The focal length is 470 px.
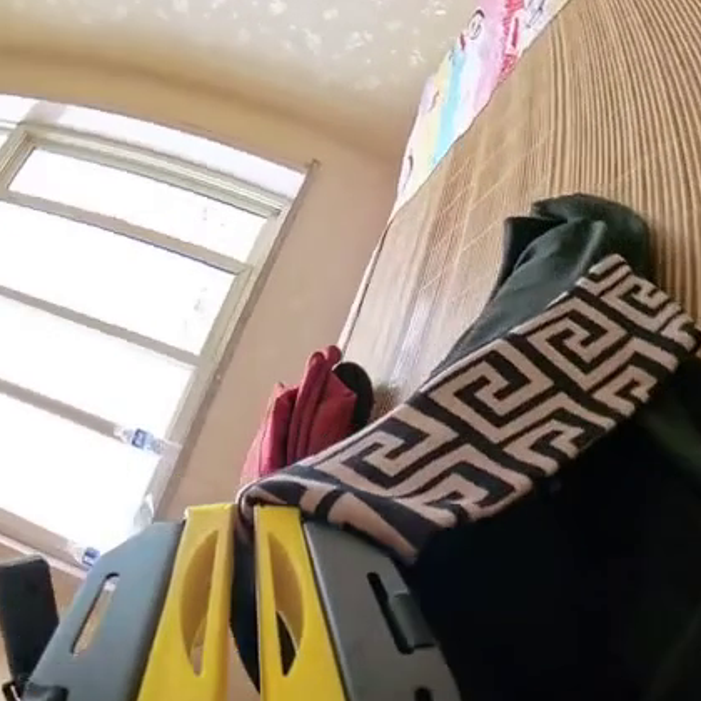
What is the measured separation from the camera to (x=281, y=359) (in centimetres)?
174.3

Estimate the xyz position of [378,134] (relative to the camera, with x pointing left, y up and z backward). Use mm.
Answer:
(-152, 940, -2045)

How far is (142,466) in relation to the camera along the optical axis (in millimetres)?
1635

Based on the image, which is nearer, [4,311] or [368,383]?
[368,383]

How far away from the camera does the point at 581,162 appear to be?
0.497m

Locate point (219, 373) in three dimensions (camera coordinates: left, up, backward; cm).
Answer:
(47.2, -7.1, -169.2)

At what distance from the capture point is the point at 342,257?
191.1 centimetres

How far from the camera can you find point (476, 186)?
2.658 feet

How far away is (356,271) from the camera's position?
190.4 cm

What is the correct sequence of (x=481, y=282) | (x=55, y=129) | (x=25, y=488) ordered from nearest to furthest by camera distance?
(x=481, y=282) < (x=25, y=488) < (x=55, y=129)

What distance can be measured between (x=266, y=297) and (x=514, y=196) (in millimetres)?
1285

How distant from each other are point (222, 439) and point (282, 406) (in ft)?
3.003

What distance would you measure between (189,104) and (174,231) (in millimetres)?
601

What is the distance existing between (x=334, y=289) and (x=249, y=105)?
3.192ft

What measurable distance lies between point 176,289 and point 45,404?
0.724 meters

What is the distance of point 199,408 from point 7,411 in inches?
32.68

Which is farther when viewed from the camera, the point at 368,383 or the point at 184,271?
the point at 184,271

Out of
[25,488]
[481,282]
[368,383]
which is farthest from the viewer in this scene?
[25,488]

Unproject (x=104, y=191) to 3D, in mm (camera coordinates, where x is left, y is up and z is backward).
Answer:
(1074, 820, -2025)

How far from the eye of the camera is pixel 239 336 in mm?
1743

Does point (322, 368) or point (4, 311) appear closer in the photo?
point (322, 368)

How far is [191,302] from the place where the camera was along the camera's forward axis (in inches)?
76.16

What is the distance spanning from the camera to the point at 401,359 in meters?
0.788
